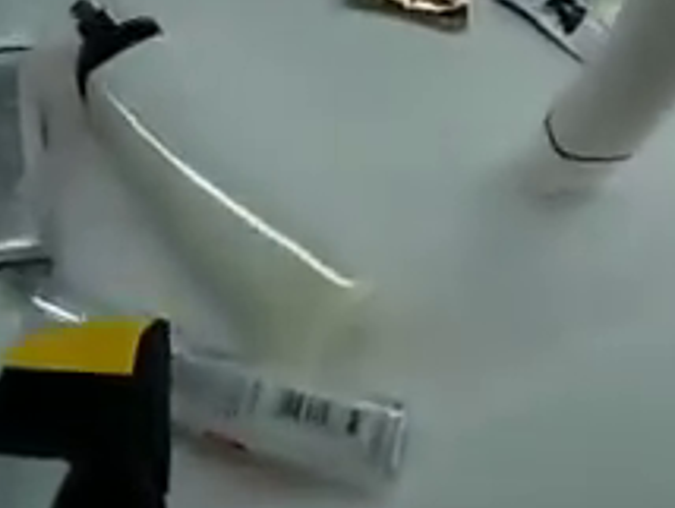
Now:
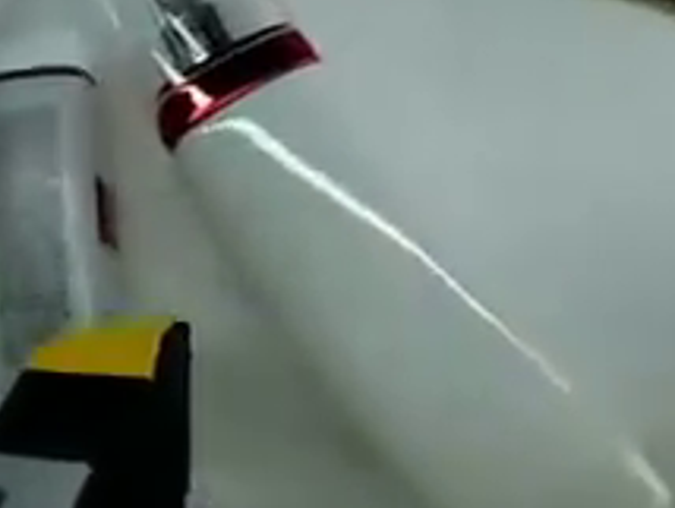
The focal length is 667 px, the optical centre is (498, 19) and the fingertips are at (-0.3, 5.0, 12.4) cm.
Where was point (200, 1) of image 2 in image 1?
[97, 11]
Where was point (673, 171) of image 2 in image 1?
[404, 116]
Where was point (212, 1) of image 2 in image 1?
[107, 4]
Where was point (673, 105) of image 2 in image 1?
[405, 76]
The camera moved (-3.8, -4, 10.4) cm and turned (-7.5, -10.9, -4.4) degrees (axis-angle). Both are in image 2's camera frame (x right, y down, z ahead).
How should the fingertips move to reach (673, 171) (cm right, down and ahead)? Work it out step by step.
In image 1: (404, 116)
Lens distortion: small
Corrected for the turn = (404, 116) rotated by (7.5, 10.9, 4.4) degrees = (528, 25)
Shift in y = 25 - 171 = -146 px
Pixels from centre = 25 - 19 = 6 px
Depth = (focal length * move down - pixels from centre * move ahead) / shift = (667 * (-4) - 6 * 10.4) / (-146) = (-2668 - 62.4) / (-146) = -2730.4 / (-146) = 18.7 cm
Right of the camera: about 5.1 cm
Down from the camera: about 4.5 cm
Offset = (right, down, depth) - fingertips = (5.1, 4.5, 18.7) - (-0.3, 5.0, 12.4) = (5.4, -0.5, 6.3) cm
Would closing now pinch that exact spot? no
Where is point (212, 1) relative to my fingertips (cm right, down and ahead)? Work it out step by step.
In image 1: (107, 4)
Lens distortion: large, but it has little effect on this depth
Corrected for the turn = (107, 4) rotated by (7.5, 10.9, 4.4) degrees = (263, -103)
Shift in y = -103 - 1 = -104 px
Pixels from centre = -103 - 19 = -122 px
Depth = (focal length * move down - pixels from centre * move ahead) / shift = (667 * (-4) - (-122) * 10.4) / (-104) = (-2668 - (-1268.8)) / (-104) = -1399.2 / (-104) = 13.5 cm
Right of the camera: about -6.2 cm
Down from the camera: about -0.4 cm
Offset = (right, down, depth) - fingertips = (-6.2, -0.4, 13.5) - (-0.3, 5.0, 12.4) = (-5.9, -5.4, 1.1) cm
Would closing now pinch that exact spot? no
